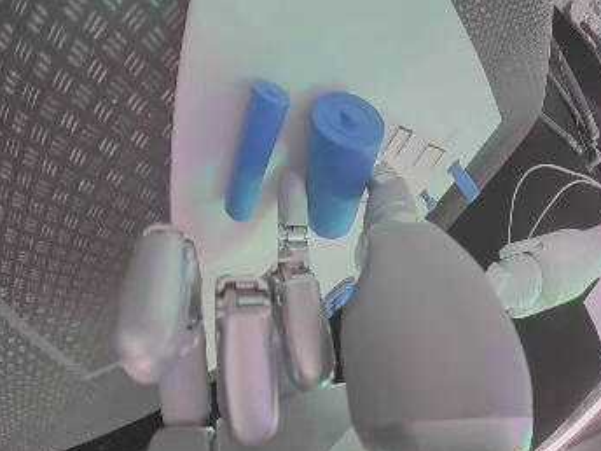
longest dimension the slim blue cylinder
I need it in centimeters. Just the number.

4.9

